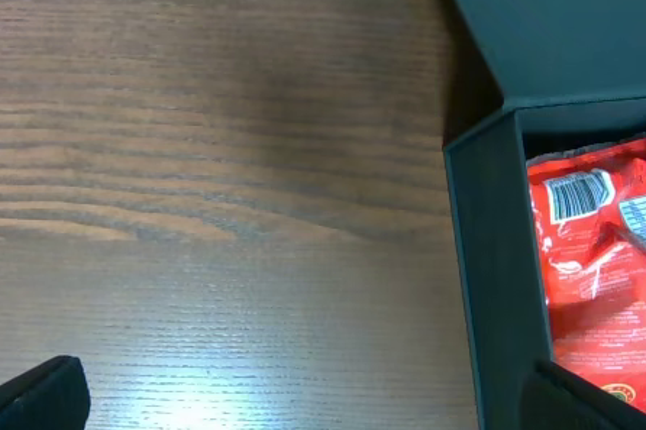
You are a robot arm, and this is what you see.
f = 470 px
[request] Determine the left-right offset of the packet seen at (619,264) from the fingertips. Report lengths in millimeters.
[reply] right by 151 mm
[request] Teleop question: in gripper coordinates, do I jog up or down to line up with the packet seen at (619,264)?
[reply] down
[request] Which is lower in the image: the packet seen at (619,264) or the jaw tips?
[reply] the jaw tips
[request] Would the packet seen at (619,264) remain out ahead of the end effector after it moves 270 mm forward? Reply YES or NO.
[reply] NO
